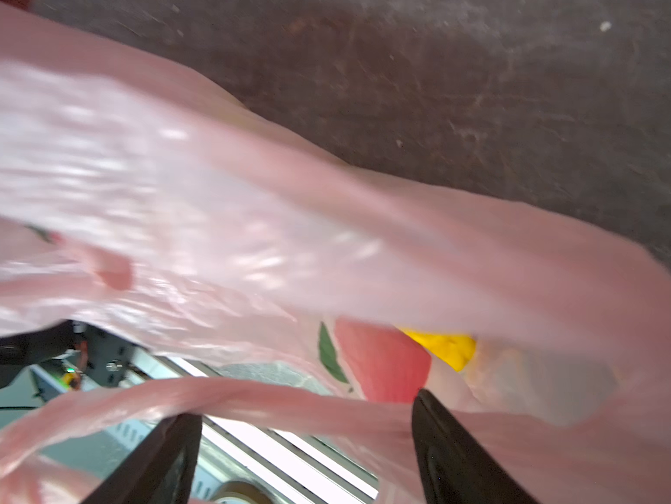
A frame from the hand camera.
What is the distance between the camera and point (380, 16)?
288 mm.
Give the depth of point (352, 138) relative to the camera.
293 mm.
What's the camera depth reading for point (513, 113)?
274 mm.
Quick one: depth of point (188, 402)?
82 mm.
How far from the camera would you say point (631, 131) is?
263 mm.
Point (393, 159): less than 100 mm from camera? Answer yes or no.
No.
Point (257, 88) closer than 500 mm to the lens? Answer yes or no.
Yes.
What's the 3D distance point (513, 113) to point (257, 88)?
249 mm.
